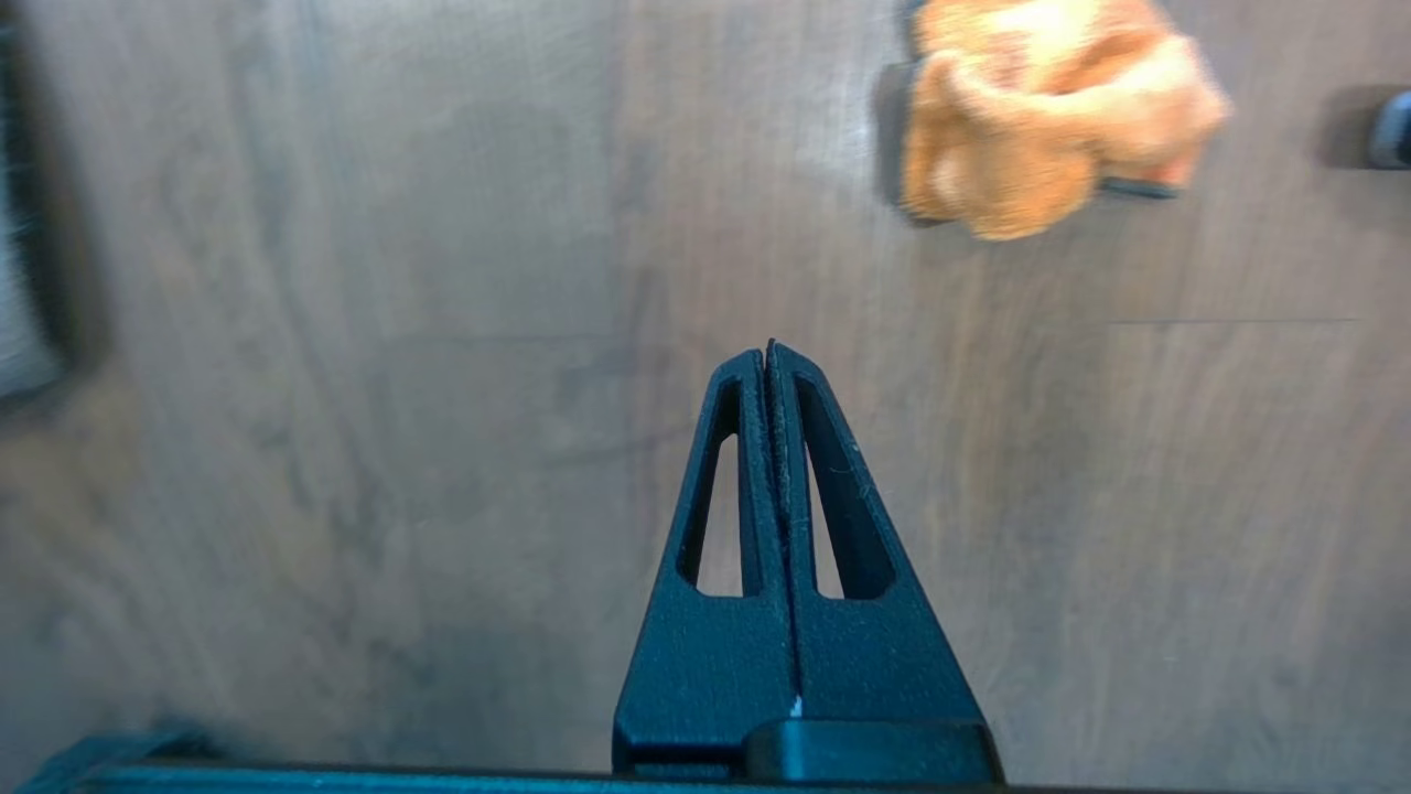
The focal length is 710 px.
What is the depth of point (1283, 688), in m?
0.429
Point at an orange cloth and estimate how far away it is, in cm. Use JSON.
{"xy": [1070, 100], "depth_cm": 25.5}
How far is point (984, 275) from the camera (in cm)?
34.9
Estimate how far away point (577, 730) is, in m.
0.449
